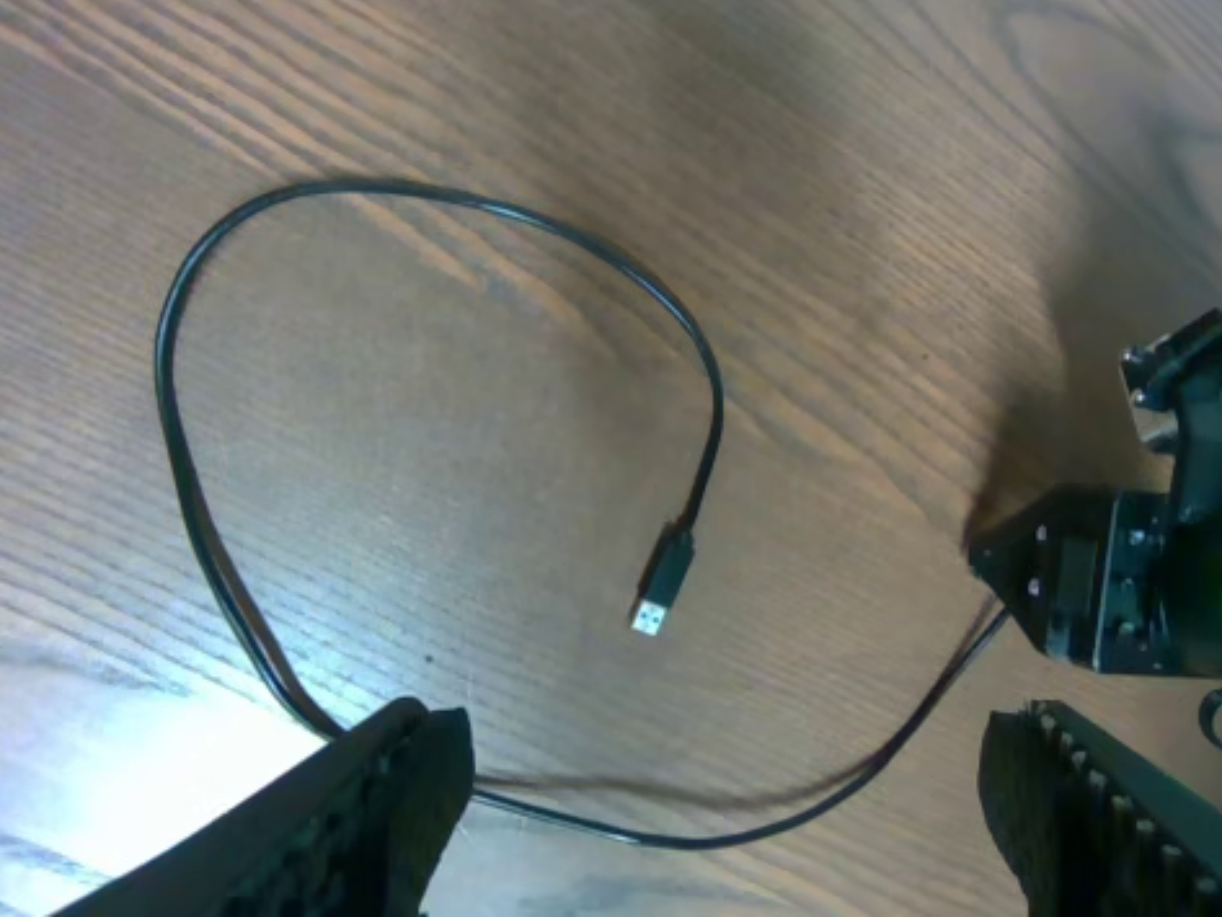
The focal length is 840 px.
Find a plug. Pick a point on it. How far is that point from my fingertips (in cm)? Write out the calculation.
Where the fingertips would meet: at (720, 750), depth ≈ 9.5 cm
Plug: at (675, 551), depth ≈ 35.3 cm
Ahead = object depth − fingertip depth = 35.3 − 9.5 = 25.8 cm
Right of the fingertips ≈ -2.2 cm
Down from the fingertips ≈ 0.7 cm
Total distance = √(ahead² + right² + down²) = √(25.8² + (-2.2)² + 0.7²) = 25.9 cm
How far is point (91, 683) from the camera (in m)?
0.292
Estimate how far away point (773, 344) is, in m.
0.374
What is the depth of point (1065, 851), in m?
0.083
